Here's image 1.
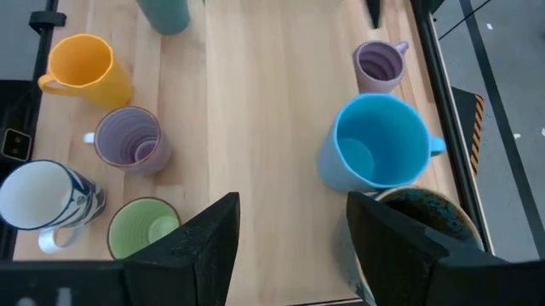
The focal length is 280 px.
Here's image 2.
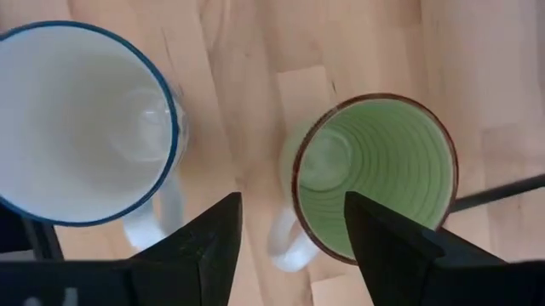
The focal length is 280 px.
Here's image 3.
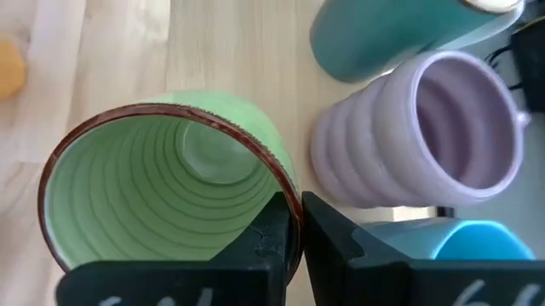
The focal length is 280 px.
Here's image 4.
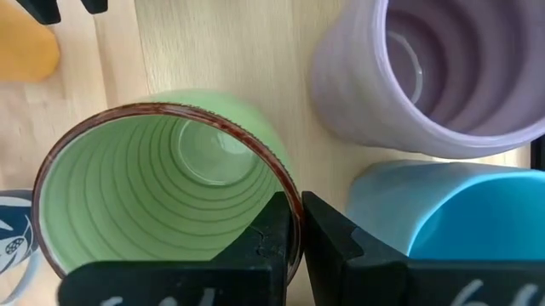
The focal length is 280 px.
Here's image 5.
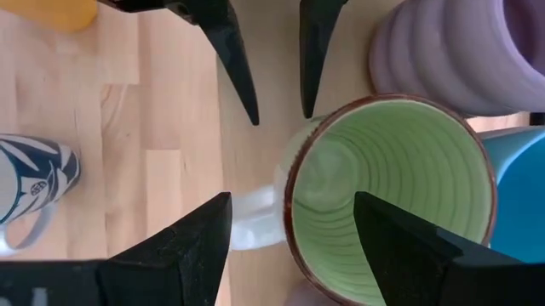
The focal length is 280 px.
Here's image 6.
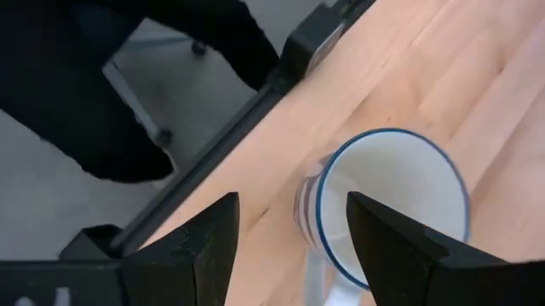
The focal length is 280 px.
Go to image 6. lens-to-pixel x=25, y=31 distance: 31 cm.
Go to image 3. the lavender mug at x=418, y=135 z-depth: 13 cm.
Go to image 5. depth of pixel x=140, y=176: 34 cm.
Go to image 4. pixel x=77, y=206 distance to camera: 11 cm.
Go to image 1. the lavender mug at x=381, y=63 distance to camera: 46 cm.
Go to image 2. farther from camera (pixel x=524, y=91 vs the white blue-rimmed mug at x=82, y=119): Pixel x=524, y=91.
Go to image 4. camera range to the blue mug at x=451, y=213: 18 cm.
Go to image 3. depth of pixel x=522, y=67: 184 cm.
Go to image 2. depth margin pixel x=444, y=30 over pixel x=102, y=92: 5 cm.
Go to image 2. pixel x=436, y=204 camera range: 15 cm.
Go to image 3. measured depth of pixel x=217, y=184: 16 cm.
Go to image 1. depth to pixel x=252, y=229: 30 cm.
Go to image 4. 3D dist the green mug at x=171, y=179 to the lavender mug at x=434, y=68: 18 cm.
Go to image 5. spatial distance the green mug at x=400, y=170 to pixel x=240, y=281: 14 cm.
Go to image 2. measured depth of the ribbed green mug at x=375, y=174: 20 cm.
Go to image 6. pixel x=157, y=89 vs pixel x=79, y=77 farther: Pixel x=157, y=89.
